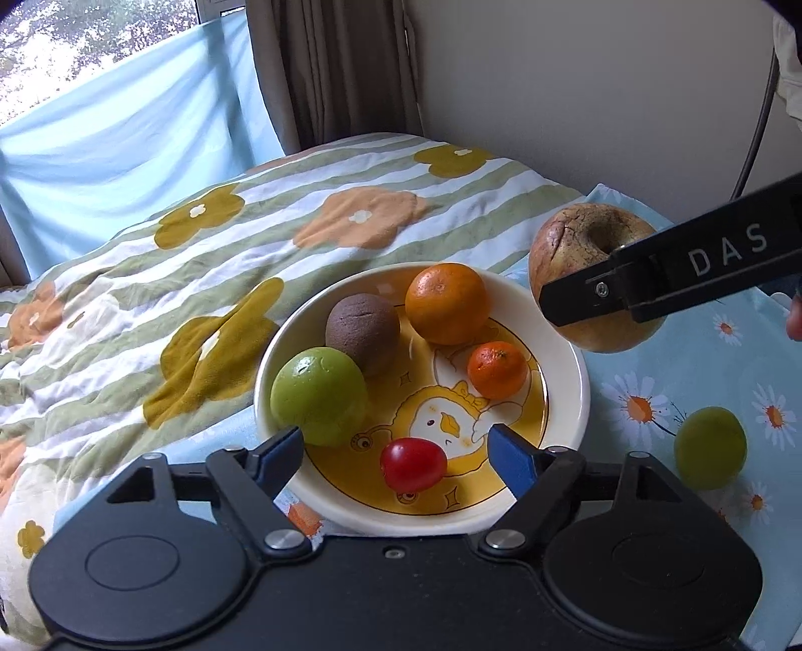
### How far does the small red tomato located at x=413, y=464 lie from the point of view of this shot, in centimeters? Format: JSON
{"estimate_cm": 18}

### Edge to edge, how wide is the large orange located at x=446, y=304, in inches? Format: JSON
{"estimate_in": 2}

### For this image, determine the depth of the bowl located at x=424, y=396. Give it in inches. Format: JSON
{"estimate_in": 9}

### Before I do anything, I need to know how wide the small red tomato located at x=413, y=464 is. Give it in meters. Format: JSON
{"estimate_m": 0.03}

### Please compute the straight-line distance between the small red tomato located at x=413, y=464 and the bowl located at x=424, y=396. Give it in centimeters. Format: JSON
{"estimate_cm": 6}

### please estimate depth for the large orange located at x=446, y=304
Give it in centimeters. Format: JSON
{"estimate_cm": 23}

